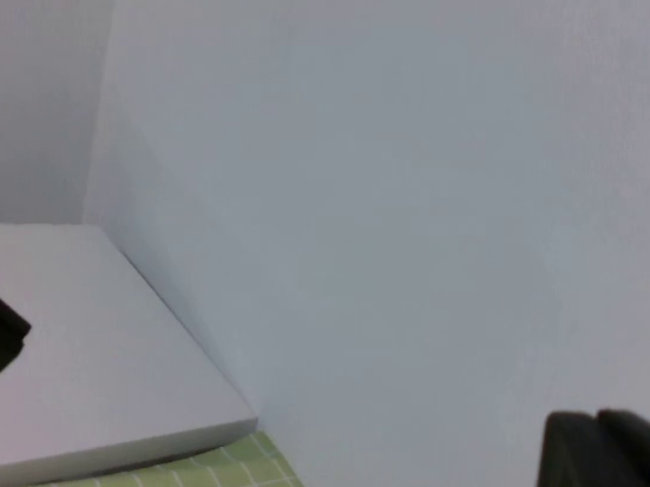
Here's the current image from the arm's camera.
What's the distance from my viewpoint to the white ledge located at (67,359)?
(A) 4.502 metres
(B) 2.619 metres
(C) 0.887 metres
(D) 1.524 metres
C
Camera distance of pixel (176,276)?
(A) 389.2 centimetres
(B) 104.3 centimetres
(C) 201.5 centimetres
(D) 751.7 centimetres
B
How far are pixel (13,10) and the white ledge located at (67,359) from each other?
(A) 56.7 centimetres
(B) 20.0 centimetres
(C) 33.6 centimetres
A
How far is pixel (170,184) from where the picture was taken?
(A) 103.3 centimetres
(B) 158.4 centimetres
A
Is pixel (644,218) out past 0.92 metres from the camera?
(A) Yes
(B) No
B
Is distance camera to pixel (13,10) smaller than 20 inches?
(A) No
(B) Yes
A
